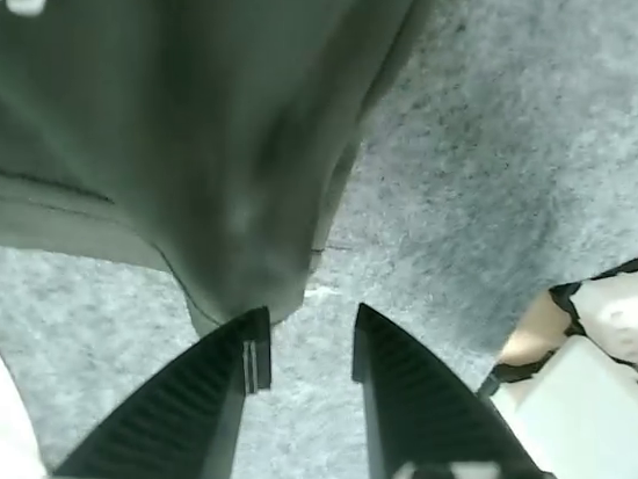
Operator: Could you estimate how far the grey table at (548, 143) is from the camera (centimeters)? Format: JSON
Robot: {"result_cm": 17.2}
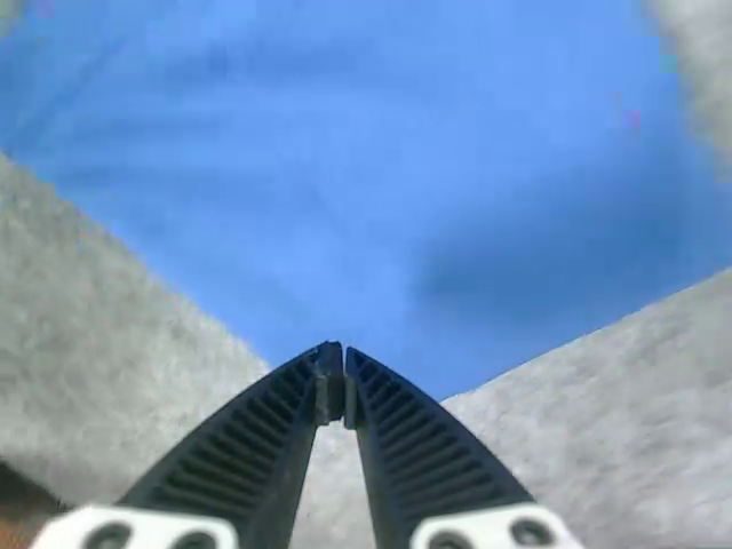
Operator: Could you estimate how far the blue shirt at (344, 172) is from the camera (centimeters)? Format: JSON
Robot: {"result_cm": 16.3}
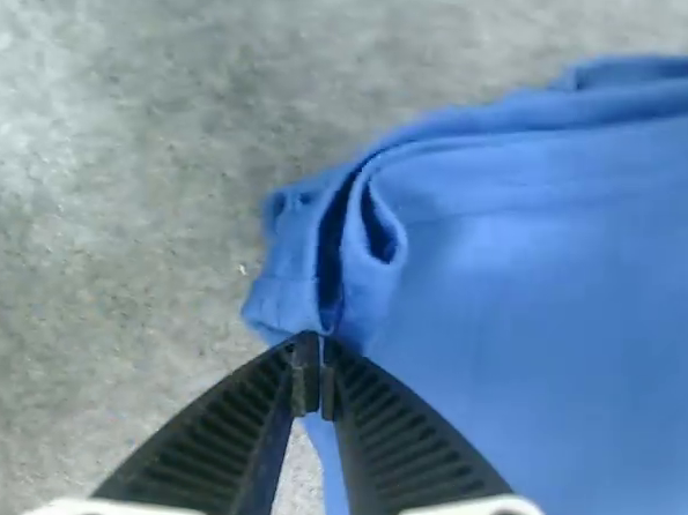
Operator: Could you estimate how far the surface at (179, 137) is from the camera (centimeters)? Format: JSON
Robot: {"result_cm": 15.1}
